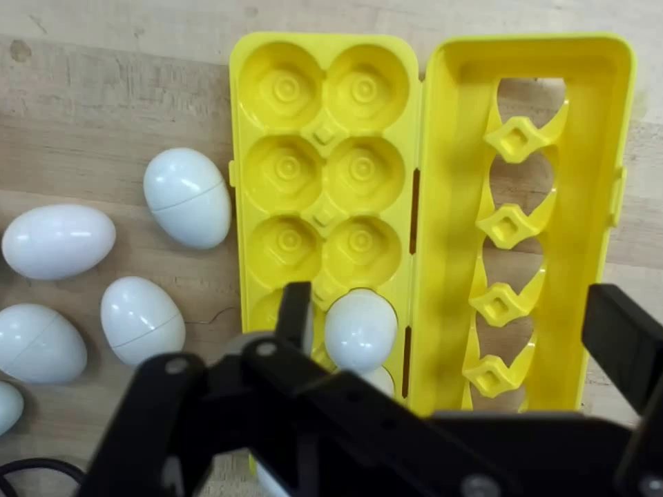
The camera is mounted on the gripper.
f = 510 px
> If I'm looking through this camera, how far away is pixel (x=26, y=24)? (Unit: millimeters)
approx. 302 millimeters
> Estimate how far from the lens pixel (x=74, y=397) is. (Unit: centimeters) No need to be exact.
approx. 37 centimeters
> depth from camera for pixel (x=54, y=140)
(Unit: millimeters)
approx. 321 millimeters
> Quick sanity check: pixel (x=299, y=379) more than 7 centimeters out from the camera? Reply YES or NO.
YES
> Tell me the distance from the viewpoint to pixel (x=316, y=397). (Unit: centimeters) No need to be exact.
approx. 9 centimeters
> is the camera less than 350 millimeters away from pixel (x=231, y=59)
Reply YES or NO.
YES
